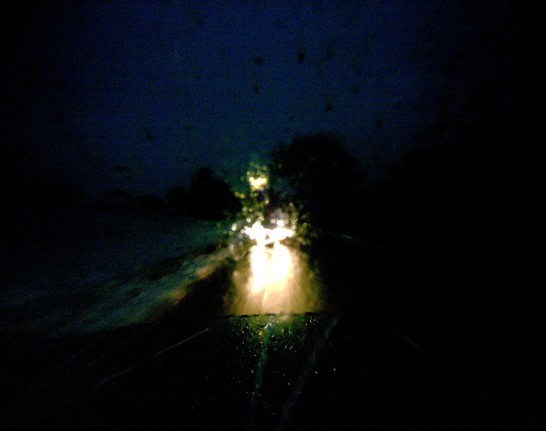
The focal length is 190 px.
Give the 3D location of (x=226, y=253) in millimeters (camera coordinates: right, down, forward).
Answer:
(-2174, 1607, 8704)

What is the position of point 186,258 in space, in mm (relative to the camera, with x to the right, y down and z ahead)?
(-3819, 1766, 8360)

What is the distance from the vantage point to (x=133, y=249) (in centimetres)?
1015

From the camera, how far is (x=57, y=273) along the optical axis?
5924mm

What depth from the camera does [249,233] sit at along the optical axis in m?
19.0

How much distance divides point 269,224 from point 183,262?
19.4 feet

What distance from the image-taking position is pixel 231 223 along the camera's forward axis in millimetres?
43264

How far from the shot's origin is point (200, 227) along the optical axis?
89.7 feet

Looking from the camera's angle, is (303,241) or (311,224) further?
(311,224)

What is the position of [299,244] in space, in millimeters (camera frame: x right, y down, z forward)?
(1503, 1556, 11287)

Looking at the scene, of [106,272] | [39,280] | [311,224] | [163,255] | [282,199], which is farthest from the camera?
[282,199]

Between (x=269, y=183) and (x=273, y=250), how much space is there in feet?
87.0

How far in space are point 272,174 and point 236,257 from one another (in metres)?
23.4

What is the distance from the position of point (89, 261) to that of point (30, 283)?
249cm

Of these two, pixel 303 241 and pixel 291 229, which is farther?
pixel 291 229

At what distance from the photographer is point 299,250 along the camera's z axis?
9.10 meters

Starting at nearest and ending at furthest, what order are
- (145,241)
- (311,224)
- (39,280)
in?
(39,280)
(145,241)
(311,224)

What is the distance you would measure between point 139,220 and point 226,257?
31.8 metres

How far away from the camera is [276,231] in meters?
11.1

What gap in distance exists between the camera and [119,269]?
260 inches

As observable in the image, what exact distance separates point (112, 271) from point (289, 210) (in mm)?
68145

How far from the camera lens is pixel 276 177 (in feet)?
118

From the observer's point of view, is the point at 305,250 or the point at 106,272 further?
the point at 305,250
